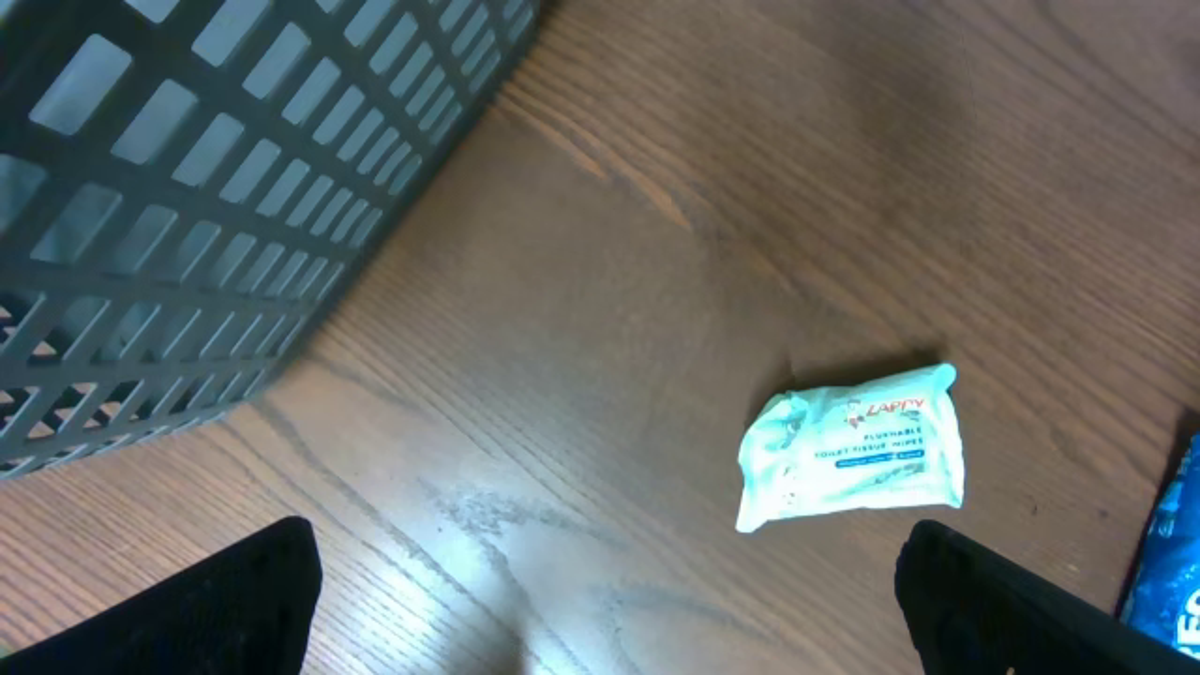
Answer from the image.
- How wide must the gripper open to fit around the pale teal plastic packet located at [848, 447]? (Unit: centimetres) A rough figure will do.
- 7 cm
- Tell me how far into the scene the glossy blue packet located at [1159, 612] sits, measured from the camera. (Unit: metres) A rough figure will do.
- 0.34 m
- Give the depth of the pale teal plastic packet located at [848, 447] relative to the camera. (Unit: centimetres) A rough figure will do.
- 34 cm
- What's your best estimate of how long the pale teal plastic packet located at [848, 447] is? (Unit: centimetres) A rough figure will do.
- 12 cm
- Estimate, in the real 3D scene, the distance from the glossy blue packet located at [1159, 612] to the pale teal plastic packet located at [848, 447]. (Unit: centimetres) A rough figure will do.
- 20 cm
